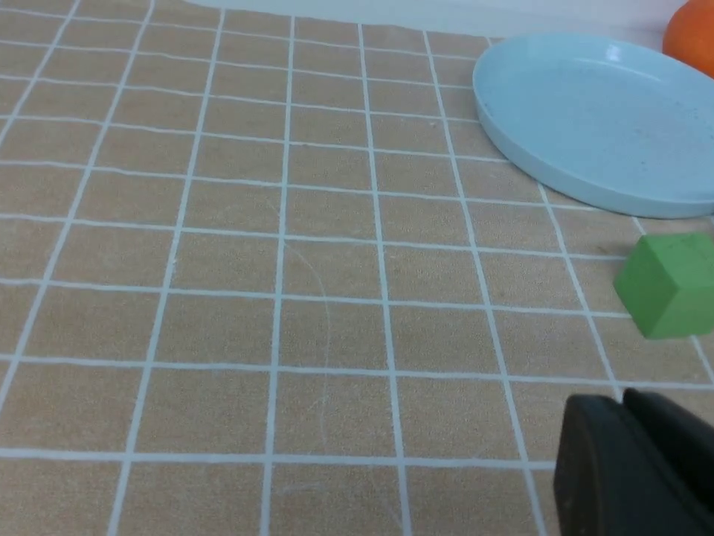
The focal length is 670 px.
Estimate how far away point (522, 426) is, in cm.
26.2
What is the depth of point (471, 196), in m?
0.361
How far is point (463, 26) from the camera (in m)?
0.500
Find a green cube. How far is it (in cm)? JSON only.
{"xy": [677, 286], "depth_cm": 28.5}
